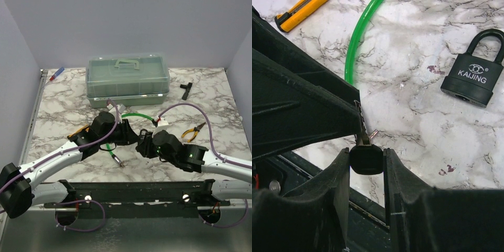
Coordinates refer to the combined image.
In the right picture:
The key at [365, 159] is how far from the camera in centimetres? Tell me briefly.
14.1 centimetres, roughly.
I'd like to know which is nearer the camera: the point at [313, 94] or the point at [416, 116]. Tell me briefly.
The point at [313, 94], it seems.
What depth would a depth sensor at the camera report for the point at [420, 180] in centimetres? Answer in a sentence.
The point at [420, 180] sits about 8.8 centimetres away.
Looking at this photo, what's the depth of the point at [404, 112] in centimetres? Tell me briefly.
Approximately 29.4 centimetres.
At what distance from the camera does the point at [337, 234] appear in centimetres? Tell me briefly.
Approximately 8.3 centimetres.
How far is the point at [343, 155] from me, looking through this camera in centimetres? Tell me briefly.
13.2 centimetres, roughly.
